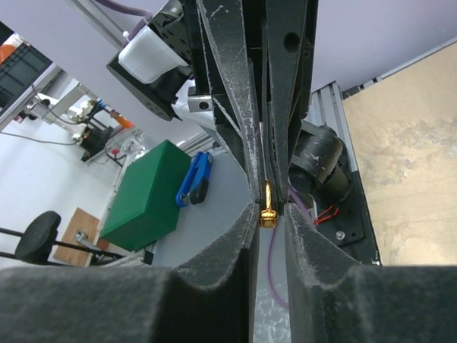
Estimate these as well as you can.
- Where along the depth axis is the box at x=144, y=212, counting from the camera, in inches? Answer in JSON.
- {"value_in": 27.3}
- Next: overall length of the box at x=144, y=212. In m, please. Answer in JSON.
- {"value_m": 0.279}
